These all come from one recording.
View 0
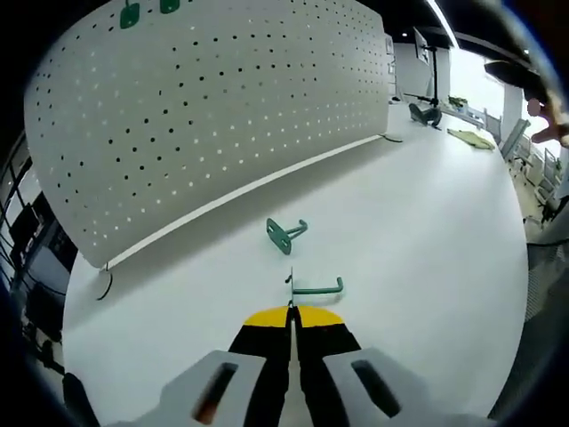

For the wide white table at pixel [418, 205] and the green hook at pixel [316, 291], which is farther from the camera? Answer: the wide white table
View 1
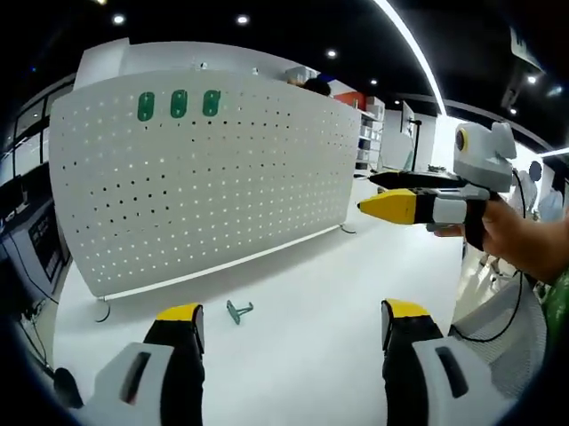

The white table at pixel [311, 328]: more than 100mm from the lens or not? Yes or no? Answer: yes
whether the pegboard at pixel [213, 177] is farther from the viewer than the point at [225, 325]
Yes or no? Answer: yes
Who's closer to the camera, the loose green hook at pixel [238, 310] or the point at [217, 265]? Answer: the loose green hook at pixel [238, 310]
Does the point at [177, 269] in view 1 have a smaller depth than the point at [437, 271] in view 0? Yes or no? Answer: no
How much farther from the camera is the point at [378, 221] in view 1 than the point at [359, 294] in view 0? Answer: 527mm
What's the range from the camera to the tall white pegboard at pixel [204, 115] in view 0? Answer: 190mm
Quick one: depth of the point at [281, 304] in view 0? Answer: 142mm
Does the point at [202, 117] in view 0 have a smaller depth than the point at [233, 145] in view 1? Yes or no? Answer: yes
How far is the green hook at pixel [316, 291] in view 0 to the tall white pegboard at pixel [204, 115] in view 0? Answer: 228mm
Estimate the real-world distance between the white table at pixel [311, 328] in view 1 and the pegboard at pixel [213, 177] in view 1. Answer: 290mm
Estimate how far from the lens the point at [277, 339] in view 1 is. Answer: 234mm
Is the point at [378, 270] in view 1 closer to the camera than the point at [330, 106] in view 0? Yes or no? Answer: no
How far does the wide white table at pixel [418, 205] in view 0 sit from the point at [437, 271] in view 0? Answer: 107mm
